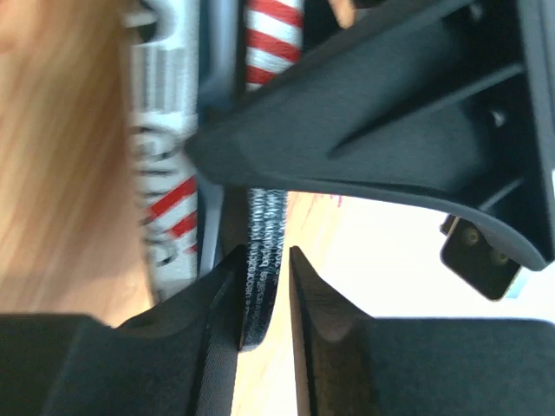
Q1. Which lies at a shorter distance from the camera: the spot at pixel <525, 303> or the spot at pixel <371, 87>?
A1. spot at pixel <371, 87>

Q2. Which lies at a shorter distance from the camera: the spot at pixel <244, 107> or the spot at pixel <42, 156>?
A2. spot at pixel <244, 107>

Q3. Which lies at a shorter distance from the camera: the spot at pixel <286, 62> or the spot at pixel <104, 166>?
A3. spot at pixel <286, 62>

